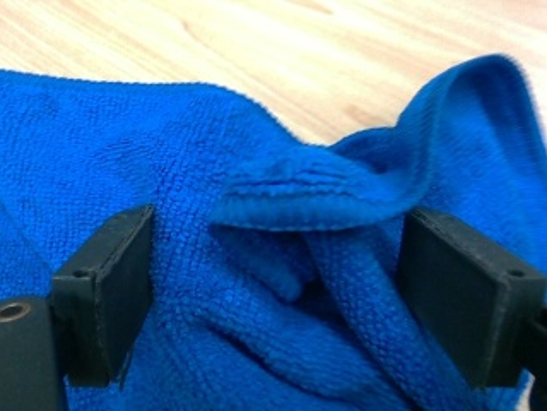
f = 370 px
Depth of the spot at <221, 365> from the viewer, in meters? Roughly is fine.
0.08 m.
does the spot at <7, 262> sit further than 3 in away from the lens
Yes.
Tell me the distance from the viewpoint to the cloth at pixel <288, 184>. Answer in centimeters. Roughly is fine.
9 cm.
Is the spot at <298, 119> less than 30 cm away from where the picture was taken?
Yes.
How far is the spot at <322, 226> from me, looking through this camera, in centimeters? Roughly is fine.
8 cm.
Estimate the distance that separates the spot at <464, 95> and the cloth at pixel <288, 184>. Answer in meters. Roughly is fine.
0.07 m.
